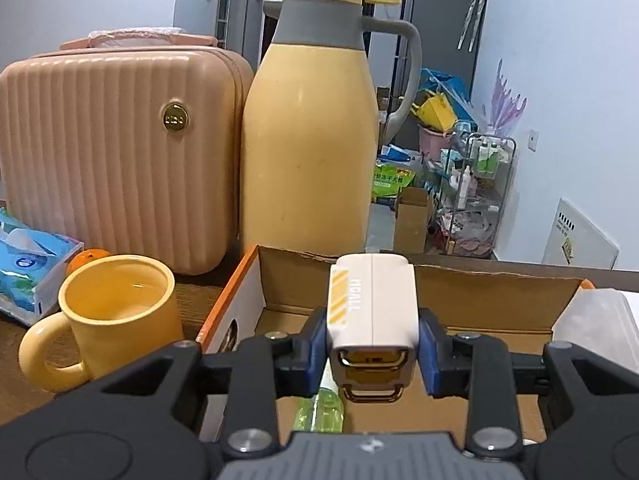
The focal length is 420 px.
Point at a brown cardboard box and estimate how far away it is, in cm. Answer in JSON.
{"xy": [488, 289], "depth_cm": 38.9}
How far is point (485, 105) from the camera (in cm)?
247.3
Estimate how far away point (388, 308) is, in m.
0.138
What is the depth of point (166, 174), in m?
0.364
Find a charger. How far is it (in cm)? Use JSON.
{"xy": [373, 306], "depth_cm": 13.9}
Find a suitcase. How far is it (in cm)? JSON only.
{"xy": [112, 154], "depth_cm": 35.0}
